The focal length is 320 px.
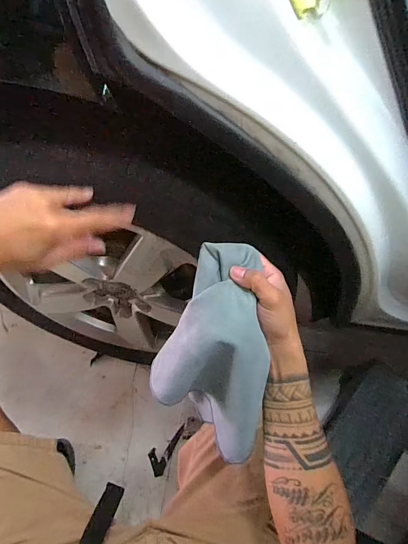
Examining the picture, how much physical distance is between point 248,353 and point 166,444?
24.98 inches

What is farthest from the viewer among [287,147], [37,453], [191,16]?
[37,453]

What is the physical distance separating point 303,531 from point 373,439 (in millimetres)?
404

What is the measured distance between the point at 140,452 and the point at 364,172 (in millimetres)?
821

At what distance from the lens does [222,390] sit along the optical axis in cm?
37.9

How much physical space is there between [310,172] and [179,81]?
0.501 ft

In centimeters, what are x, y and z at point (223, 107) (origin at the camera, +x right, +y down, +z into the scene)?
(1.8, -15.0, 29.4)

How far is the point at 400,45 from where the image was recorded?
348 millimetres

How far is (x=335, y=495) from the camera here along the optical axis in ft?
1.105

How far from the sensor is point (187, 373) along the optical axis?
1.164 feet

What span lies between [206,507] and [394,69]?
66.7cm

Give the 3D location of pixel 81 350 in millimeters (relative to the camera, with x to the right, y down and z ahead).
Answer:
(-377, 242, 998)

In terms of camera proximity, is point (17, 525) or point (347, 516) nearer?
point (347, 516)

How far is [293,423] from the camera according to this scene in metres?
0.353

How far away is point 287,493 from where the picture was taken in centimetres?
34.6

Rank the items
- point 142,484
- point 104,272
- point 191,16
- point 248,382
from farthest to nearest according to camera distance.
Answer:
1. point 142,484
2. point 104,272
3. point 248,382
4. point 191,16

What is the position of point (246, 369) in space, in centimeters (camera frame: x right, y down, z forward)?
(4.6, 10.3, 34.4)

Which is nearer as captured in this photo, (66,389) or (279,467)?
(279,467)

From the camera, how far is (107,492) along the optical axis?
533 mm

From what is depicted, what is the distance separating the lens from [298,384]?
0.357 meters

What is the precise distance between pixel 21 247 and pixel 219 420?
11.88 inches

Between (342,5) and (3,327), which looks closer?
(342,5)

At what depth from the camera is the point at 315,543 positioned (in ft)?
1.073
